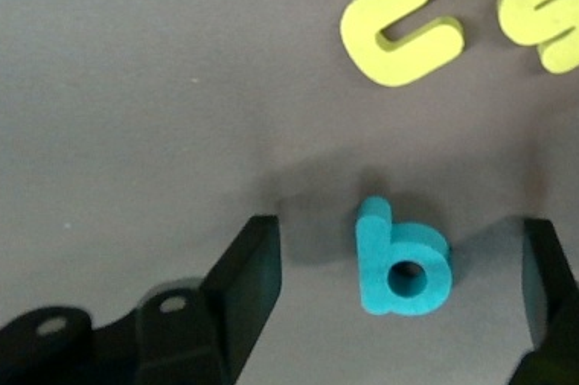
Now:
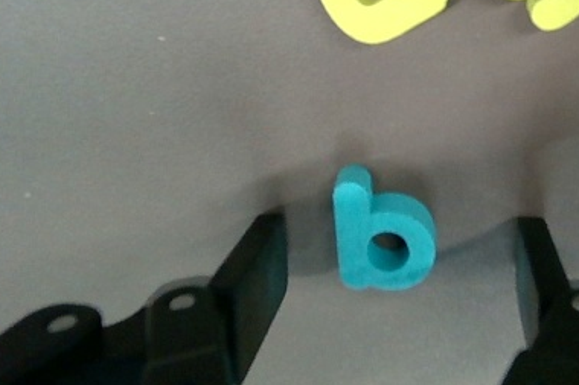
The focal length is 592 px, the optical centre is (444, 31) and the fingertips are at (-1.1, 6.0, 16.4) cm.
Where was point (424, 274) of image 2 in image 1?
[441, 300]
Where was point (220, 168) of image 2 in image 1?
[236, 184]
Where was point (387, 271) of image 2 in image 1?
[406, 297]
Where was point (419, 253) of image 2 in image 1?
[437, 281]
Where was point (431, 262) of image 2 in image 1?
[449, 289]
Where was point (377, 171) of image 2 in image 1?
[395, 199]
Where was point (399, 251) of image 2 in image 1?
[417, 278]
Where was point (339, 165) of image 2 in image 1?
[359, 194]
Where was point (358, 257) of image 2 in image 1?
[379, 284]
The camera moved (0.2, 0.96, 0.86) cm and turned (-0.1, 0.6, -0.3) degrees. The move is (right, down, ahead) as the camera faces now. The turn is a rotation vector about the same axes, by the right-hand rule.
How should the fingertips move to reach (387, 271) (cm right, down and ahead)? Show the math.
In image 1: (406, 297)
Lens distortion: small
With the camera's turn undone = (406, 297) rotated by (0.1, -0.6, 0.3) degrees = (398, 296)
Shift in y = 296 - 271 = 25 px
Pixels from centre = 296 - 31 = 265 px
Depth = (focal length · move down - pixels from centre · move ahead) / shift = (592 · 0.96 - 265 · 0.86) / 25 = (568.32 - 227.9) / 25 = 340.42 / 25 = 13.6 cm
Right of the camera = (x - centre x) · depth / focal length = (387 - 444) · 13.6 / 592 = -1.3 cm
Down from the camera = (y - centre y) · depth / focal length = (271 - 31) · 13.6 / 592 = 5.5 cm
Offset = (right, down, depth) - fingertips = (-1.3, 5.5, 13.6) - (-1.1, 6.0, 16.4) = (-0.2, -0.5, -2.8) cm
Is that point where the fingertips would close? maybe
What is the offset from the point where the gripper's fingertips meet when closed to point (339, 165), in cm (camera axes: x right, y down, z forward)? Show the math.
In image 1: (359, 194)
Lens distortion: small
With the camera's turn undone = (359, 194) rotated by (0.1, -0.6, 0.3) degrees = (352, 193)
Shift in y = 193 - 165 = 28 px
Pixels from centre = 193 - 31 = 162 px
Depth = (focal length · move down - pixels from centre · move ahead) / shift = (592 · 0.96 - 162 · 0.86) / 28 = (568.32 - 139.32) / 28 = 429 / 28 = 15.3 cm
Right of the camera = (x - centre x) · depth / focal length = (339 - 444) · 15.3 / 592 = -2.7 cm
Down from the camera = (y - centre y) · depth / focal length = (165 - 31) · 15.3 / 592 = 3.5 cm
Offset = (right, down, depth) - fingertips = (-2.7, 3.5, 15.3) - (-1.1, 6.0, 16.4) = (-1.6, -2.5, -1.1) cm
Is that point where the fingertips would close? no
